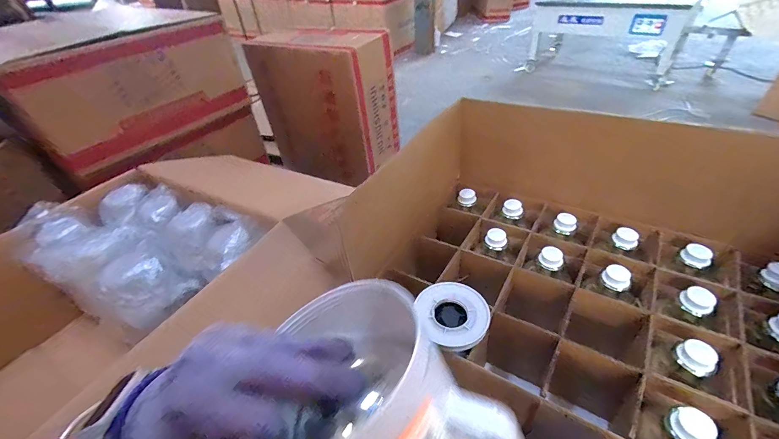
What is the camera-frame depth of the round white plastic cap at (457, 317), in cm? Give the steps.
Edge pixels: (418, 315), (491, 315)
Actual span across the line of sight ≈ 12.7 cm
Span in the image = 491 - 418 = 73 px
Focal length ≈ 340 px
Depth = focal length * actual span / span in the image = 340 * 12.7 / 73 = 59.2 cm
